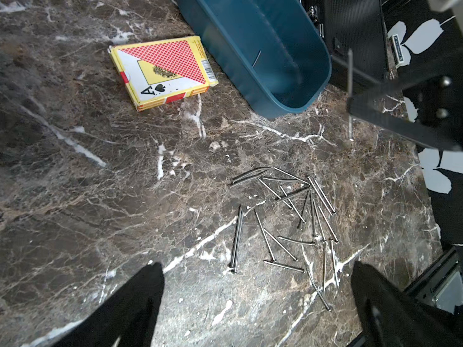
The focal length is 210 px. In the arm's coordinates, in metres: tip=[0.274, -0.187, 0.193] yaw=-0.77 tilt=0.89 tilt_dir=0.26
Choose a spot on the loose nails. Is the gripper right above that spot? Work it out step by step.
Loose nails: pixel (299, 213)
Spot straight below the gripper: (175, 237)
Gap right in the picture ≈ 0.190 m
Gap up in the picture ≈ 0.025 m
Picture right, in the arm's axes = (cos(yaw), sin(yaw)) = (cos(-0.77), sin(-0.77)) = (0.718, -0.696)
Picture up, in the arm's axes = (-sin(yaw), cos(yaw)) = (0.696, 0.718)
Move = gap right · picture right + gap up · picture up = 0.190 · (0.718, -0.696) + 0.025 · (0.696, 0.718) = (0.154, -0.114) m
Target = tip + move = (0.274, -0.187) + (0.154, -0.114) = (0.428, -0.301) m
Distance to move = √(0.154² + (-0.114)²) = 0.192 m
Lined up (within 0.02 m)? 0.192 ≥ 0.02, so no
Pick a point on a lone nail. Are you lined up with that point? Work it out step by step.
Lone nail: pixel (257, 58)
Spot straight below the gripper: (175, 237)
Gap right in the picture ≈ 0.104 m
Gap up in the picture ≈ 0.260 m
Picture right, in the arm's axes = (cos(yaw), sin(yaw)) = (cos(-0.77), sin(-0.77)) = (0.718, -0.696)
Picture up, in the arm's axes = (-sin(yaw), cos(yaw)) = (0.696, 0.718)
Move = gap right · picture right + gap up · picture up = 0.104 · (0.718, -0.696) + 0.260 · (0.696, 0.718) = (0.256, 0.114) m
Target = tip + move = (0.274, -0.187) + (0.256, 0.114) = (0.530, -0.073) m
Distance to move = √(0.256² + 0.114²) = 0.280 m
Lined up (within 0.02 m)? 0.280 ≥ 0.02, so no
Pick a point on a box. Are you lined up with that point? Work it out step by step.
Box: pixel (233, 21)
Spot straight below the gripper: (175, 237)
Gap right in the picture ≈ 0.057 m
Gap up in the picture ≈ 0.303 m
Picture right, in the arm's axes = (cos(yaw), sin(yaw)) = (cos(-0.77), sin(-0.77)) = (0.718, -0.696)
Picture up, in the arm's axes = (-sin(yaw), cos(yaw)) = (0.696, 0.718)
Move = gap right · picture right + gap up · picture up = 0.057 · (0.718, -0.696) + 0.303 · (0.696, 0.718) = (0.252, 0.178) m
Target = tip + move = (0.274, -0.187) + (0.252, 0.178) = (0.526, -0.009) m
Distance to move = √(0.252² + 0.178²) = 0.309 m
Lined up (within 0.02 m)? 0.309 ≥ 0.02, so no
